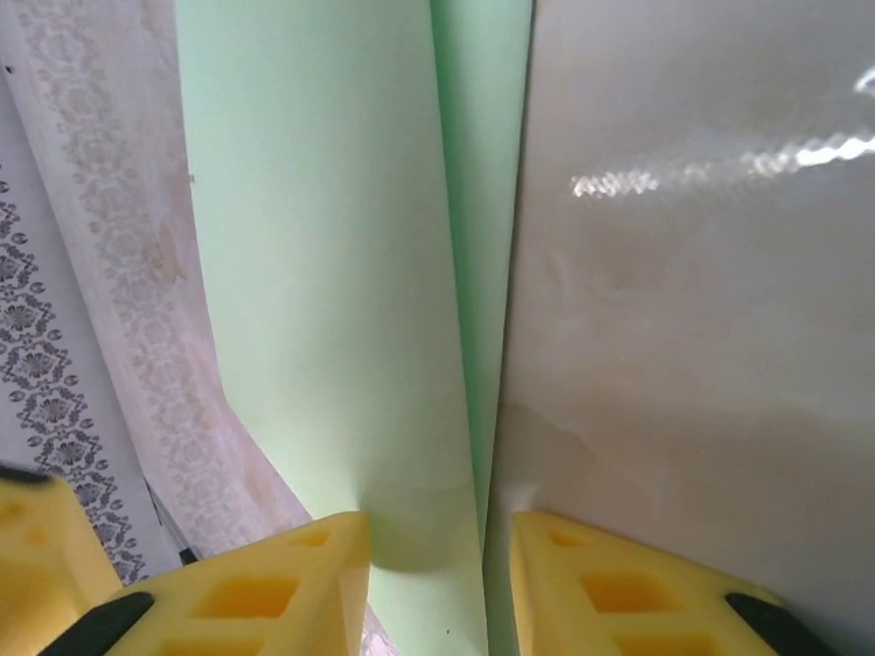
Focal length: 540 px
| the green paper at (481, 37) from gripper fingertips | 8 cm |
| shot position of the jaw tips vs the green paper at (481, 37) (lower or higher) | lower |
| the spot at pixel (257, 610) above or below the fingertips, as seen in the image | below |
